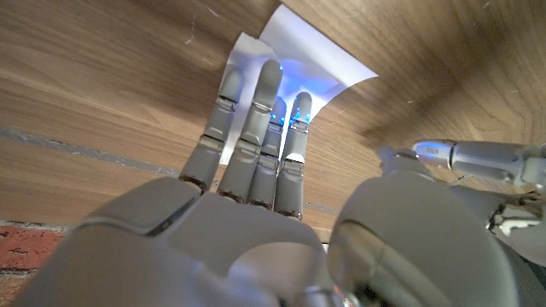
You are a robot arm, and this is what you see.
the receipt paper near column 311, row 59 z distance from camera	13 cm
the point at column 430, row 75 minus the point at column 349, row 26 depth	3 cm
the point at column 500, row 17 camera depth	11 cm
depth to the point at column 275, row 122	13 cm
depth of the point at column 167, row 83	13 cm
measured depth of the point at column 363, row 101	15 cm
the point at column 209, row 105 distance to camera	15 cm
